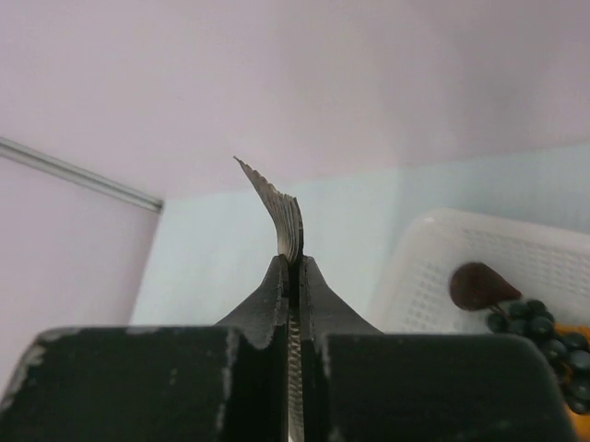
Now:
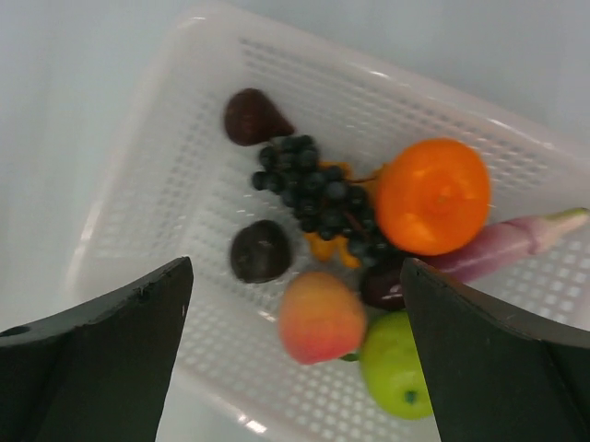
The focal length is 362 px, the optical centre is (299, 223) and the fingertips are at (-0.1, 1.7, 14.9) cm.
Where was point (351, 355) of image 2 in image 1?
out of view
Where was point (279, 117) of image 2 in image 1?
[504, 285]
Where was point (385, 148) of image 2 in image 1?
out of view
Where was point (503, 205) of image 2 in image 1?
out of view
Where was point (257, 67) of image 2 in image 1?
[478, 247]
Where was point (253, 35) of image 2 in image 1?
[474, 227]
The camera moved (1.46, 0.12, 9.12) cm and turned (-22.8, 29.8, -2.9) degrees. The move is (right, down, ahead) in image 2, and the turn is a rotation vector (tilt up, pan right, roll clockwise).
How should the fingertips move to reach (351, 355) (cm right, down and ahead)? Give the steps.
In image 1: out of view, so can't triangulate
Depth by eye ~ 29.9 cm
Right of the camera = (x - centre x) * depth / focal length = (351 - 299) * 29.9 / 362 = 4.3 cm
Down from the camera = (y - centre y) * depth / focal length = (355 - 223) * 29.9 / 362 = 10.9 cm
Offset = (right, down, depth) - fingertips = (4.3, 10.9, 29.9) - (-0.1, 1.7, 14.9) = (4.4, 9.2, 15.0) cm
If I closed now, would that point be between the fingertips? no
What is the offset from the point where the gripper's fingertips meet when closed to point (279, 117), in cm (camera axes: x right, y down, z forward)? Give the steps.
In image 1: (504, 285)
Lens distortion: small, but the shift is too small to rely on once the turn is undone
Depth by eye ~ 32.1 cm
Right of the camera = (x - centre x) * depth / focal length = (279 - 299) * 32.1 / 362 = -1.8 cm
Down from the camera = (y - centre y) * depth / focal length = (117 - 223) * 32.1 / 362 = -9.4 cm
Offset = (right, down, depth) - fingertips = (-1.8, -9.4, 32.1) - (-0.1, 1.7, 14.9) = (-1.7, -11.1, 17.2) cm
If I closed now, would that point be between the fingertips? no
